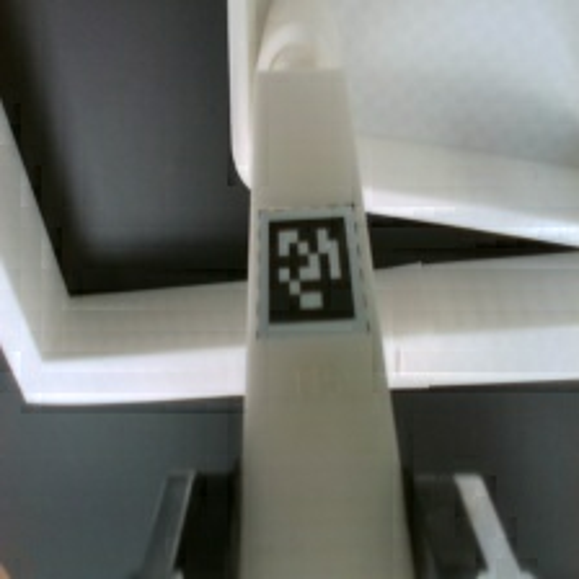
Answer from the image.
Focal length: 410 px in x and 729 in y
(1) Need depth of the spot at pixel column 438, row 205 from the camera.
Solution: Looks like 17.5 cm.
(2) depth of the spot at pixel column 122, row 244
Solution: I'd say 22.8 cm.
(3) Which has the larger distance to the camera, the spot at pixel column 86, row 301 or the spot at pixel column 184, row 40?
Solution: the spot at pixel column 86, row 301
